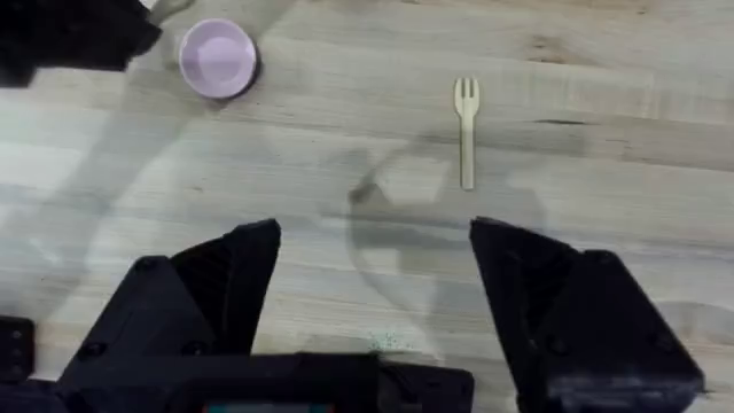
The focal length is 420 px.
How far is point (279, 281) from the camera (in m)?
0.459
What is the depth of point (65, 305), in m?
0.470
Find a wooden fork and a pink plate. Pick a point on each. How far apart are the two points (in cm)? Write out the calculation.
Wooden fork: pixel (467, 85), depth ≈ 42.9 cm
Pink plate: pixel (218, 56), depth ≈ 43.2 cm
Difference across the image ≈ 25.7 cm
Depth difference = 43.2 - 42.9 = 0.3 cm
Total distance = sqrt(difference across the image^2 + depth difference^2) = sqrt(25.7^2 + 0.3^2) = 25.7 cm
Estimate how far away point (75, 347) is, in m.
0.475
